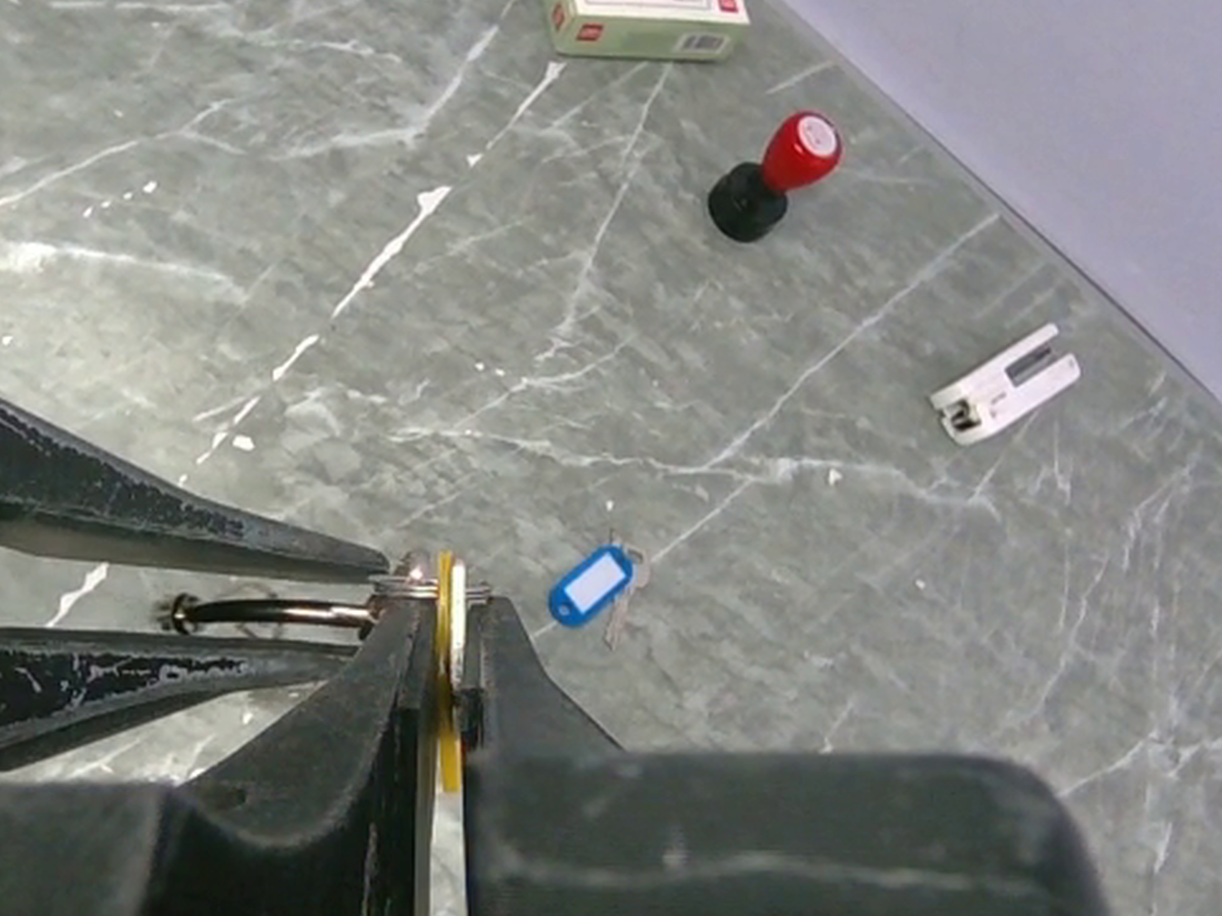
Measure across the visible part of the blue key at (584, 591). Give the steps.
True span ≈ 4.6 cm
Opposite edges: (554, 617), (626, 557)
Span in the image = sqrt((626 - 554)^2 + (617 - 557)^2) = 94 px
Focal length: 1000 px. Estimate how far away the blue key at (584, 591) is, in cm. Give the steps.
Distance from the camera = focal length * true span / span in the image = 1000 * 4.6 / 94 = 48.9 cm
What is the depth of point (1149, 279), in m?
0.658
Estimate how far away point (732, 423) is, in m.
0.531
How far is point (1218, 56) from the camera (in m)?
0.543
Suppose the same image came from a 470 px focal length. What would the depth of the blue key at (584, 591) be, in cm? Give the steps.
Distance from the camera = focal length * true span / span in the image = 470 * 4.6 / 94 = 23.0 cm
